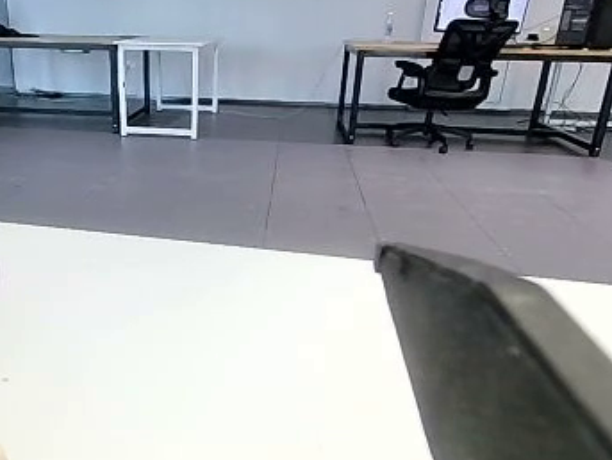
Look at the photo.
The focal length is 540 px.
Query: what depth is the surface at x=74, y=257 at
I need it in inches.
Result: 15.4 inches.
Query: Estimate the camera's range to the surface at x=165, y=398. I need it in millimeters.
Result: 270 millimeters.
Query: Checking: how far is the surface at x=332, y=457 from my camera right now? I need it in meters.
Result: 0.250 meters.
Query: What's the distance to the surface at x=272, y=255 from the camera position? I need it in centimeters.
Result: 40.7 centimeters.
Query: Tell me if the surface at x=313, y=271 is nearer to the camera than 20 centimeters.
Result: No.
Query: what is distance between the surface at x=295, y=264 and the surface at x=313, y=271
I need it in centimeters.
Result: 1.5 centimeters.
